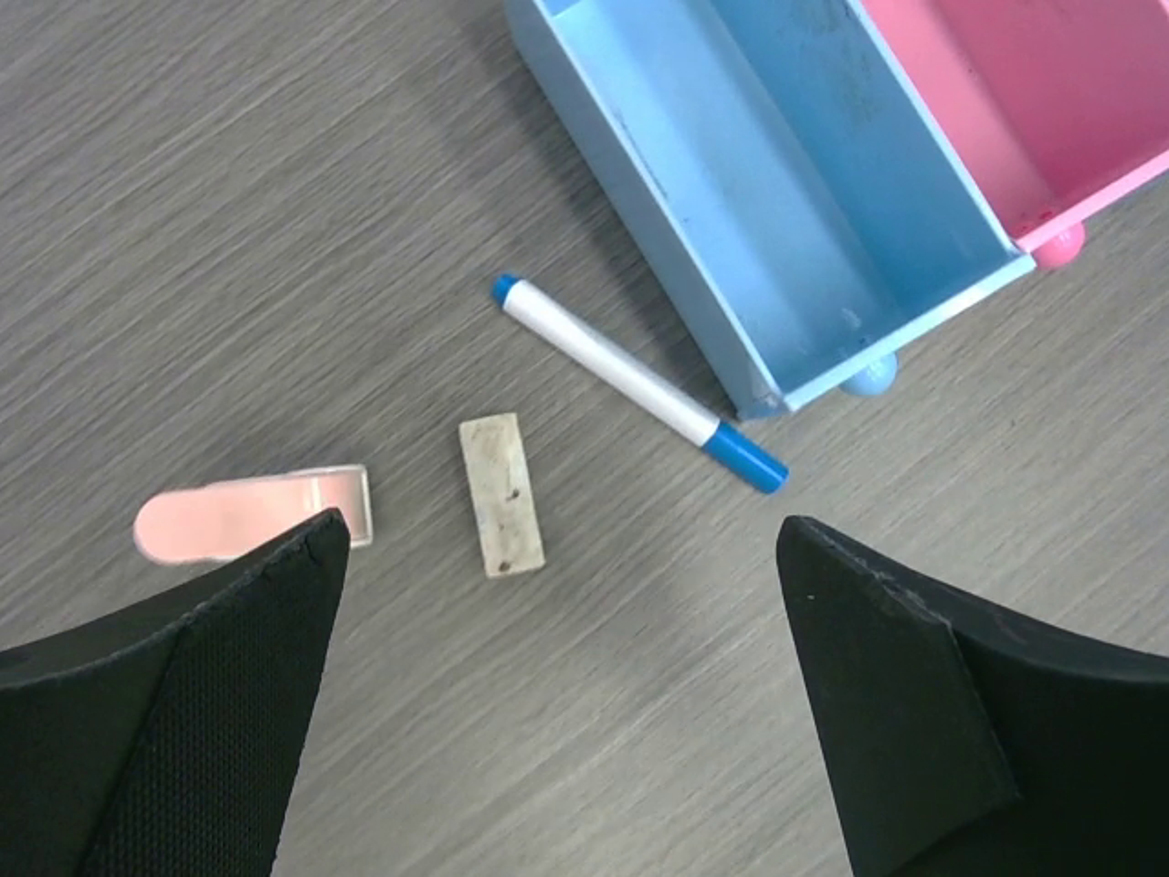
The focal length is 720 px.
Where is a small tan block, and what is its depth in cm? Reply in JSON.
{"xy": [494, 446], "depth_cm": 24.4}
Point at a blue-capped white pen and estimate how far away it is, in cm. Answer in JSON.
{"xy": [517, 296], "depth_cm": 24.9}
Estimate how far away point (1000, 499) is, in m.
0.257
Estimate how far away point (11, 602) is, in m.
0.251
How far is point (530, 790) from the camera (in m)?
0.250
